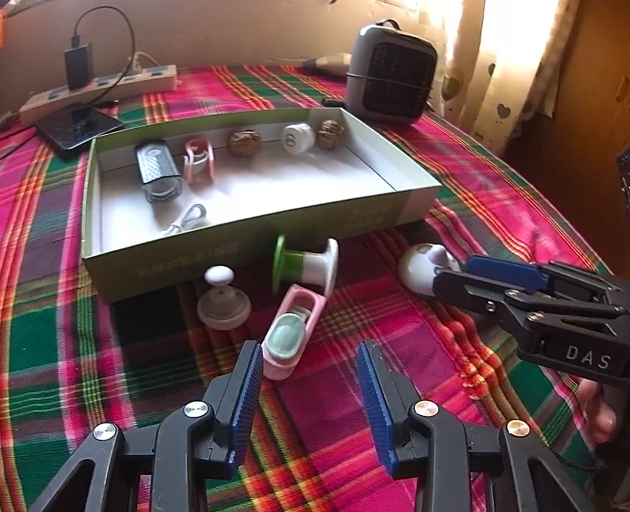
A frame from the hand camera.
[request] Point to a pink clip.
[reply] column 199, row 159
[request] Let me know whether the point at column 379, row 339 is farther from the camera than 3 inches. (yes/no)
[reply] Yes.
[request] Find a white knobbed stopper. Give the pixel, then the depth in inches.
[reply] column 222, row 303, 5.6 inches
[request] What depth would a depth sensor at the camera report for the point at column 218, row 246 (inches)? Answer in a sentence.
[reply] It's 6.1 inches away.
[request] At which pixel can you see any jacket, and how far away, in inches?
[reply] I can't tell, because I don't see any jacket.
